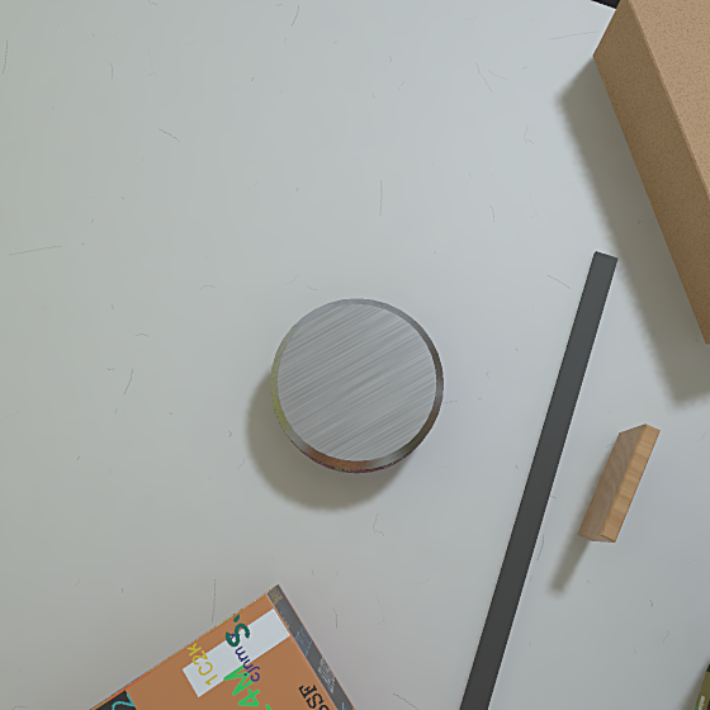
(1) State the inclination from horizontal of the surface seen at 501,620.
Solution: 0°
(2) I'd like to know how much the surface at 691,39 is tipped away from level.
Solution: 0°
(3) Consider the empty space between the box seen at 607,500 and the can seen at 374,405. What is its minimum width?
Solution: 9.0 cm
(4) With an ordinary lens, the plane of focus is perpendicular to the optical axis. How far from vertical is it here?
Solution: 79°
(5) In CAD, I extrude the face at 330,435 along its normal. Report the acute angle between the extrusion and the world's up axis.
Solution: 0°
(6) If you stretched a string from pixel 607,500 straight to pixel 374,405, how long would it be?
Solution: 12.0 cm
